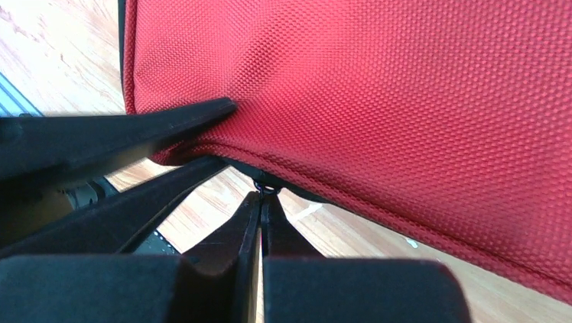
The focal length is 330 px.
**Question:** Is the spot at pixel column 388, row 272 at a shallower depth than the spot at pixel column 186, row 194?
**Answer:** yes

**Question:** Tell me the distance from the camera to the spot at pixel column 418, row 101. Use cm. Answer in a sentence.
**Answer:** The camera is separated from the spot at pixel column 418, row 101 by 10.4cm.

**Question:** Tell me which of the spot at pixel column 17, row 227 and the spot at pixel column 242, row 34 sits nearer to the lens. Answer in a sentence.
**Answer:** Between the spot at pixel column 17, row 227 and the spot at pixel column 242, row 34, the one that comes first in depth is the spot at pixel column 17, row 227.

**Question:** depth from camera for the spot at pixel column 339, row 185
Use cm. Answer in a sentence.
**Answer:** The picture puts the spot at pixel column 339, row 185 at a depth of 11.2cm.

